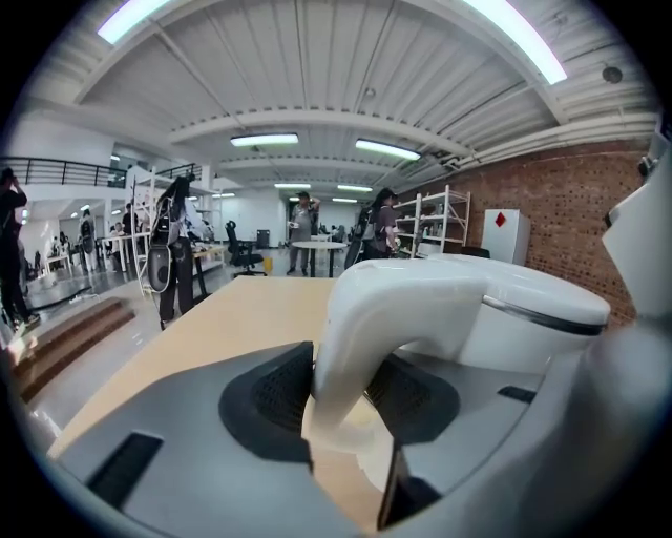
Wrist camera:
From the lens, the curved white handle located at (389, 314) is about 6.1cm away.
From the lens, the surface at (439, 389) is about 4.4cm away.
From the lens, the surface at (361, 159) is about 360.7cm away.
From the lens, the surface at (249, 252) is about 266.1cm away.
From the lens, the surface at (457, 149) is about 209.4cm away.
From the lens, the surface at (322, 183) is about 480.2cm away.
